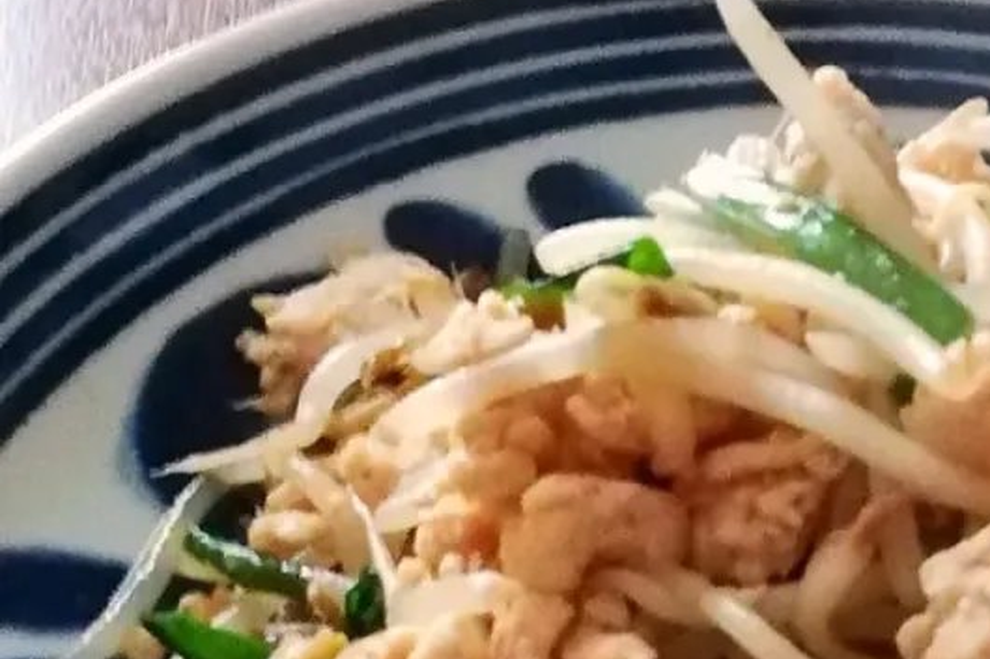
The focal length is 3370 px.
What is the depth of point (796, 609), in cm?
37.7
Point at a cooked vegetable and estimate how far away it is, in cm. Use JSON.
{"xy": [839, 251], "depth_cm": 38.5}
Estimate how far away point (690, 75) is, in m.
0.48
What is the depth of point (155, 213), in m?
0.44
